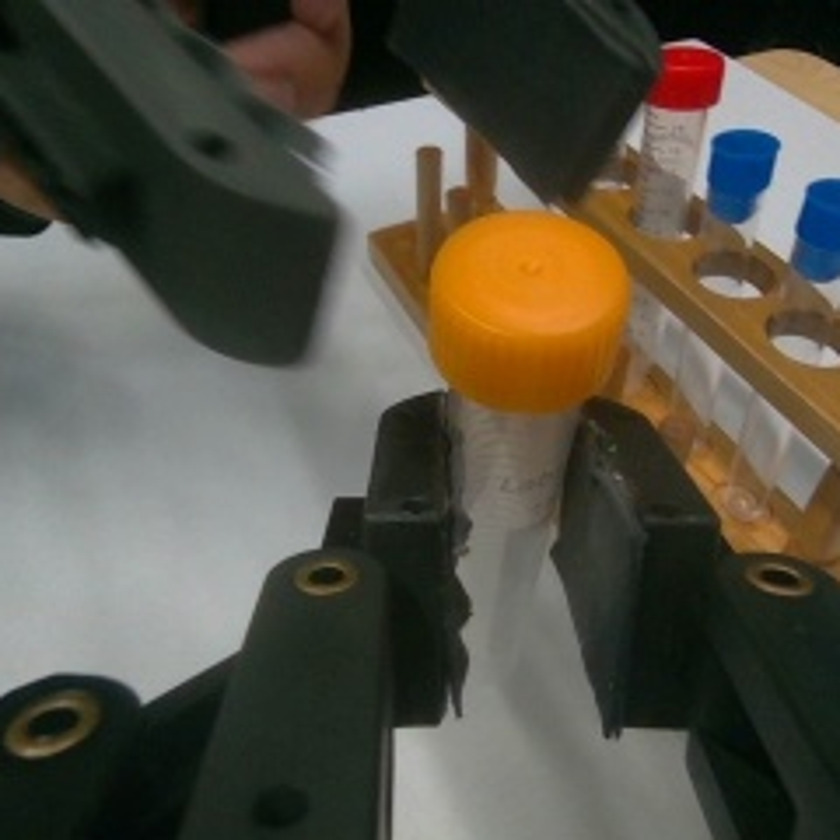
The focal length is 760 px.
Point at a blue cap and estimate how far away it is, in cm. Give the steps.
Pixel: (747, 148)
Edges: (735, 223), (747, 132)
Size in the image = √((747 − 735)² + (223 − 132)²) = 92 px
True size ≈ 2.2 cm
Distance = focal length × true size / size in the image = 760 × 2.2 / 92 = 18.2 cm
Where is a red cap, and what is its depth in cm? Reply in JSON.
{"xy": [687, 85], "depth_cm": 19.6}
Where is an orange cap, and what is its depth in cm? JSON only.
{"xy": [530, 278], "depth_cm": 6.7}
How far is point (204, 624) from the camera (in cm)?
23.5
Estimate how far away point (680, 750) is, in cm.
20.7
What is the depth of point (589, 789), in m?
0.201
